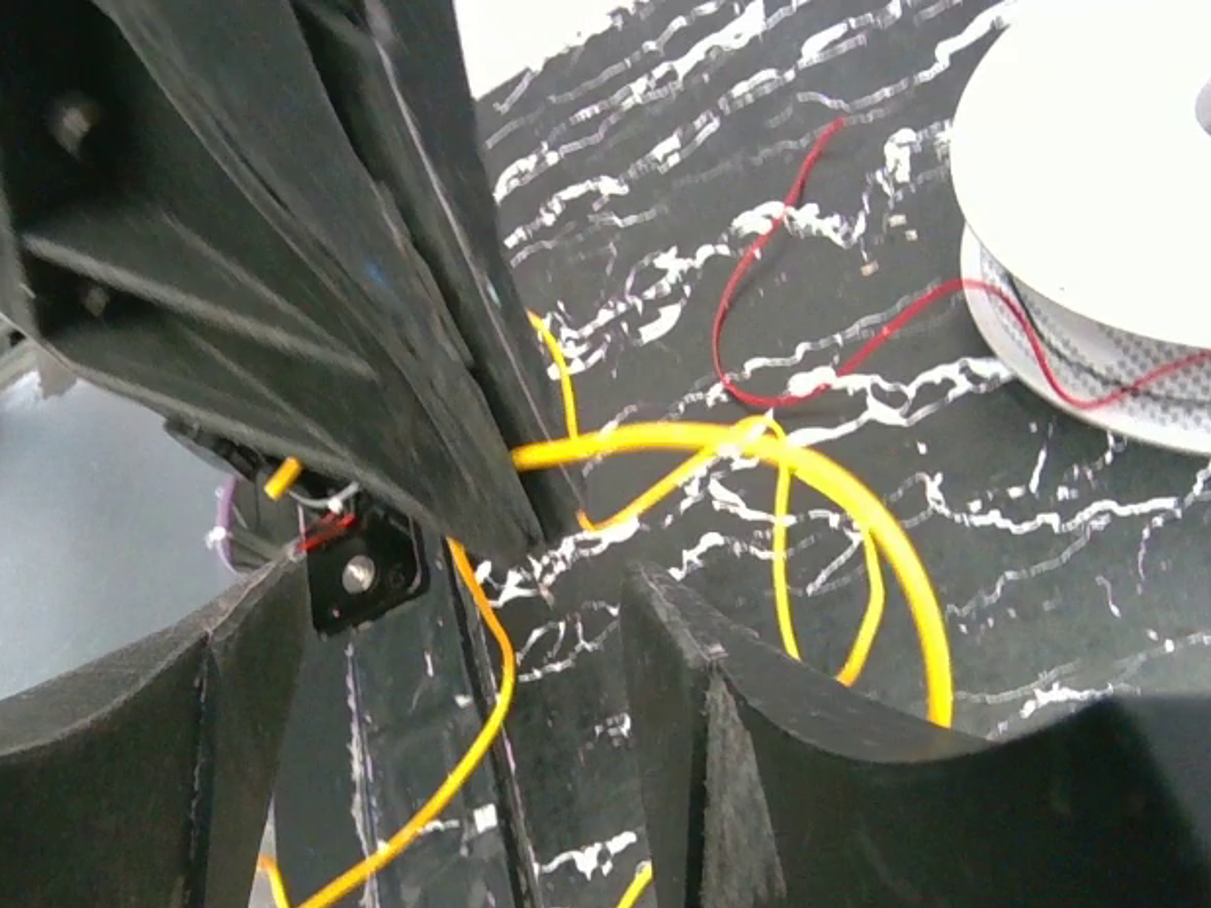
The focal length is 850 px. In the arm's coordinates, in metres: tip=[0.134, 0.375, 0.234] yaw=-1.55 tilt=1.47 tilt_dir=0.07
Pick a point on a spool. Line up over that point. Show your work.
Spool: pixel (1143, 112)
Where the gripper would land: (457, 578)
Error right in the image ~ 0.186 m
Error up in the image ~ 0.194 m
Image right, in the arm's axes = (cos(yaw), sin(yaw)) = (cos(-1.55), sin(-1.55)) = (0.021, -1.000)
Image up, in the arm's axes = (-sin(yaw), cos(yaw)) = (1.000, 0.021)
Move = error right * image right + error up * image up = 0.186 * (0.021, -1.000) + 0.194 * (1.000, 0.021) = (0.198, -0.182) m
Goal = tip + move = (0.134, 0.375) + (0.198, -0.182) = (0.332, 0.193) m
Length of the move = sqrt(0.198**2 + (-0.182)**2) = 0.269 m
Lined up to begin with (within 0.02 m)? 0.269 >= 0.02, so no
